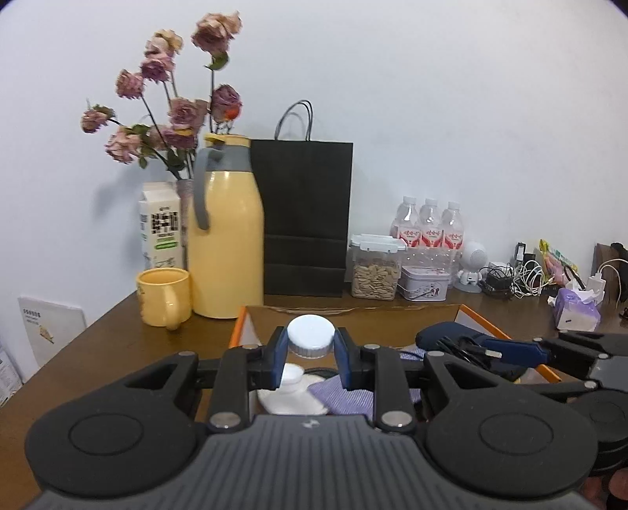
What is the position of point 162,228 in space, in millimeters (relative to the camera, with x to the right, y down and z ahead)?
(-298, -67, 531)

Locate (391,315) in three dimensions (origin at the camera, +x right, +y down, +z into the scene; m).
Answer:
(0.115, 0.076, 0.408)

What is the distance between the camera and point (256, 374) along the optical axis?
0.096 m

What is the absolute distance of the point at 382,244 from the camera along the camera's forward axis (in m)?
0.599

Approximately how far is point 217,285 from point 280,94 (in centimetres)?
48.8

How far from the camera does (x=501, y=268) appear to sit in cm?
68.7

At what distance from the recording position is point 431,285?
0.624 m

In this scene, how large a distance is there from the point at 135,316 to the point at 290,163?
42.7 cm

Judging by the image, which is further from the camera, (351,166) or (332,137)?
(332,137)

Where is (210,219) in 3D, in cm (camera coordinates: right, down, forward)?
(-16.1, -6.8, 44.4)

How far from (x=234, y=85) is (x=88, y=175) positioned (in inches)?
19.89

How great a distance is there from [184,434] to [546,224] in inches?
42.39

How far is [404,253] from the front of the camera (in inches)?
27.10

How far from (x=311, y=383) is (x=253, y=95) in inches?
25.91

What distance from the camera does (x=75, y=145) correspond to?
24.70 inches

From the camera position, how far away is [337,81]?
63.3 cm

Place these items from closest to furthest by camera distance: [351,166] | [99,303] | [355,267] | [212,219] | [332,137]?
[212,219]
[351,166]
[355,267]
[332,137]
[99,303]

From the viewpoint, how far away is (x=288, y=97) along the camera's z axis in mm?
640

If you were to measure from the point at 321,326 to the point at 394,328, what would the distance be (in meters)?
0.289

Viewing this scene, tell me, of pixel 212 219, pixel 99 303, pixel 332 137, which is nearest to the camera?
pixel 212 219

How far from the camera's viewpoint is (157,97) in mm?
616

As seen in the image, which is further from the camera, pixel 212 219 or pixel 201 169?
pixel 212 219

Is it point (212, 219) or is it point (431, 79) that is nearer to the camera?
point (212, 219)
